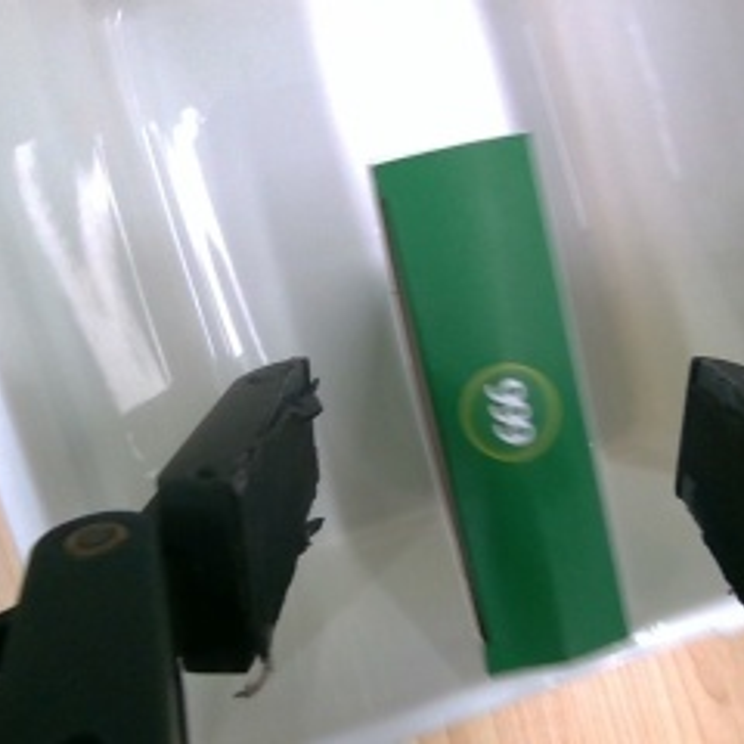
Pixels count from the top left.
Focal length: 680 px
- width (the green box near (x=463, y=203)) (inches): 1
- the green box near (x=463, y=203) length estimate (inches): 4
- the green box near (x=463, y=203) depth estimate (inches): 4
